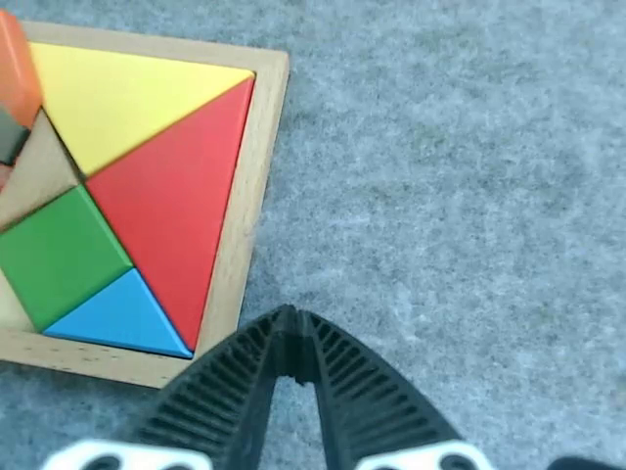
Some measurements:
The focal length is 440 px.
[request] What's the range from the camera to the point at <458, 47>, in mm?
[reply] 166 mm.
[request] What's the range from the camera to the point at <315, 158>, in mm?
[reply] 156 mm.
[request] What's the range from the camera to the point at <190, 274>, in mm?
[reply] 139 mm.
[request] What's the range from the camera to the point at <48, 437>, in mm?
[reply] 135 mm.
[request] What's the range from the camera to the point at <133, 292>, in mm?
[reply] 137 mm.
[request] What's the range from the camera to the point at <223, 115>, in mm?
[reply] 152 mm.
